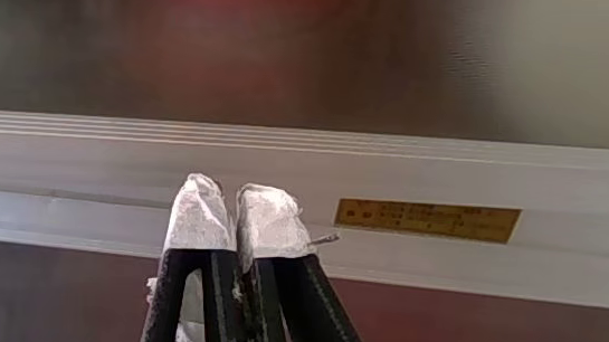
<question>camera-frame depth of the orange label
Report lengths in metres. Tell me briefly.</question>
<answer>About 0.38m from the camera.</answer>
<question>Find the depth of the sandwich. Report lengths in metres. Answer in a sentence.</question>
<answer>I don't see a sandwich.</answer>
